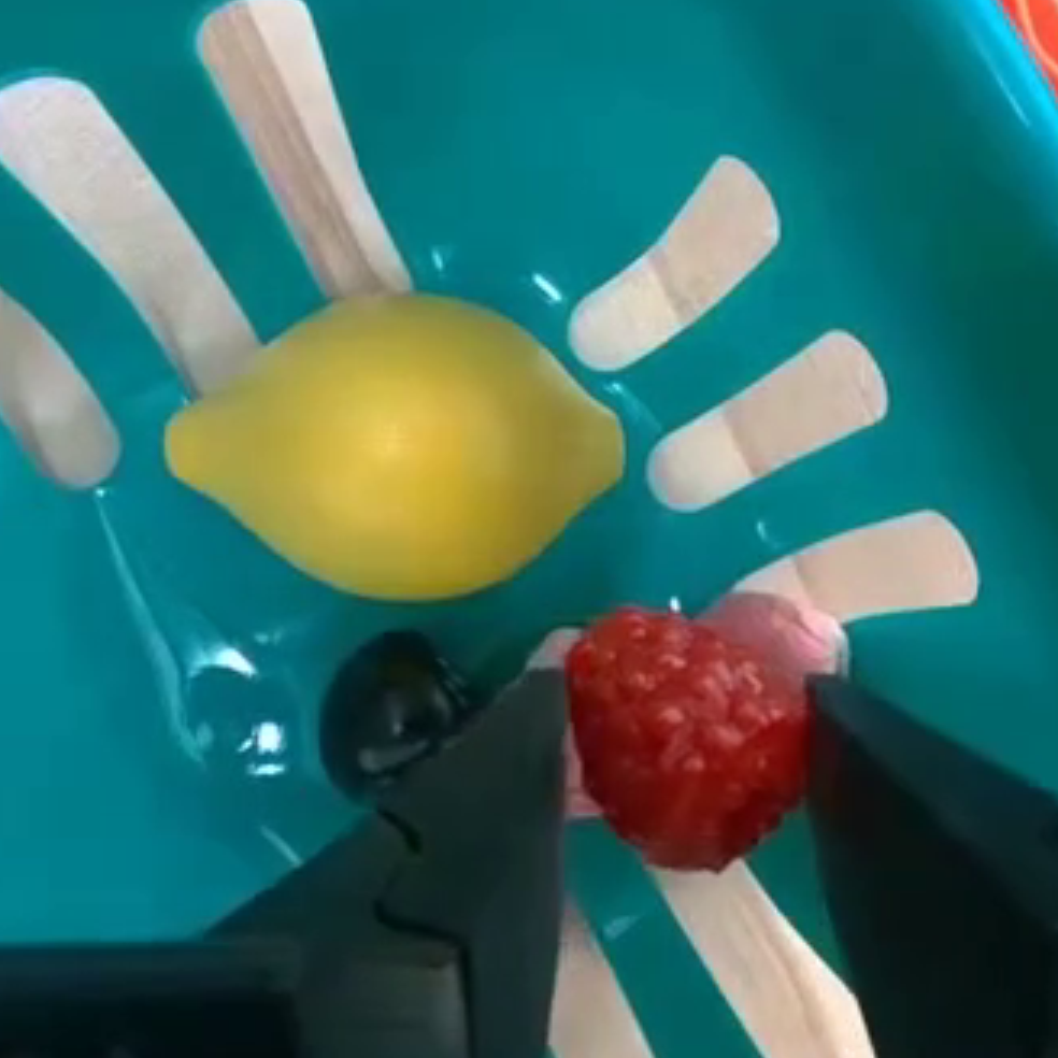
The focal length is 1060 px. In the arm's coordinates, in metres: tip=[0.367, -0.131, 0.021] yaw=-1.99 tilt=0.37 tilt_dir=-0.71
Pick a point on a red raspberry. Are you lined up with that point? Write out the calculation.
Red raspberry: pixel (688, 756)
Spot straight below the gripper: (715, 720)
Error right in the picture: about -0.005 m
Error up in the picture: about -0.001 m
Picture right, in the arm's axes = (cos(yaw), sin(yaw)) = (cos(-1.99), sin(-1.99)) = (-0.407, -0.913)
Picture up, in the arm's axes = (-sin(yaw), cos(yaw)) = (0.913, -0.407)
Move = error right * picture right + error up * picture up = -0.005 * (-0.407, -0.913) + (-0.001) * (0.913, -0.407) = (0.001, 0.005) m
Target = tip + move = (0.367, -0.131) + (0.001, 0.005) = (0.368, -0.126) m
Length of the move = sqrt(0.001^2 + 0.005^2) = 0.005 m
Lined up (within 0.02 m)? 0.005 < 0.02, so yes
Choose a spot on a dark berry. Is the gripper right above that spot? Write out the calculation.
Dark berry: pixel (395, 704)
Spot straight below the gripper: (715, 720)
Error right in the picture: about -0.038 m
Error up in the picture: about -0.007 m
Picture right, in the arm's axes = (cos(yaw), sin(yaw)) = (cos(-1.99), sin(-1.99)) = (-0.407, -0.913)
Picture up, in the arm's axes = (-sin(yaw), cos(yaw)) = (0.913, -0.407)
Move = error right * picture right + error up * picture up = -0.038 * (-0.407, -0.913) + (-0.007) * (0.913, -0.407) = (0.009, 0.038) m
Target = tip + move = (0.367, -0.131) + (0.009, 0.038) = (0.376, -0.093) m
Length of the move = sqrt(0.009^2 + 0.038^2) = 0.039 m
Lined up (within 0.02 m)? 0.039 >= 0.02, so no
